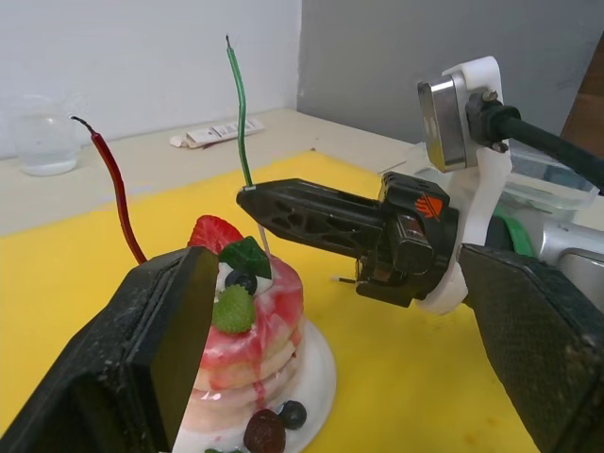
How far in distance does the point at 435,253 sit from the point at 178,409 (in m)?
0.122

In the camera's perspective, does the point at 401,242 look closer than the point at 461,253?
No

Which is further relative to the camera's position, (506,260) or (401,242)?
(401,242)

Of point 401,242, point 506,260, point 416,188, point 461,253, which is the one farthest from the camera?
point 416,188

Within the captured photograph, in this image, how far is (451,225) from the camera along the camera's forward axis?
0.160 m

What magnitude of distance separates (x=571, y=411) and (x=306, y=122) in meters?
0.794

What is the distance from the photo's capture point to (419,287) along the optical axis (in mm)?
172

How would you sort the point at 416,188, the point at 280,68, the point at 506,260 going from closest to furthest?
1. the point at 506,260
2. the point at 416,188
3. the point at 280,68

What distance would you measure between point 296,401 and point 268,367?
32 millimetres

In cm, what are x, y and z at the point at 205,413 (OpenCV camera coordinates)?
(-4.4, 8.3, 16.9)

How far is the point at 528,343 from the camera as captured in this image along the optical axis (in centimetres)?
7.1

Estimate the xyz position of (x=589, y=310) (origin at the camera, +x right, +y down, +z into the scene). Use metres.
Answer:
(0.049, 0.014, 0.063)

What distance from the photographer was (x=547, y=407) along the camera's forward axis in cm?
6.6

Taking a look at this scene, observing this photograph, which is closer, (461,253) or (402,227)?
(461,253)

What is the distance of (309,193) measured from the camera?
181 millimetres

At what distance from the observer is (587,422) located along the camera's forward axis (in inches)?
2.32

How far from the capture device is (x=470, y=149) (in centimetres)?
14.8

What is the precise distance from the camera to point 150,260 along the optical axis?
8.0 centimetres

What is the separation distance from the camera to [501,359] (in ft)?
0.264

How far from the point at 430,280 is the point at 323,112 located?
792 millimetres

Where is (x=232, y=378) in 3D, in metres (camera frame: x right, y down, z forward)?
(-0.030, 0.065, 0.162)

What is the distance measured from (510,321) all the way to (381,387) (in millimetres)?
158
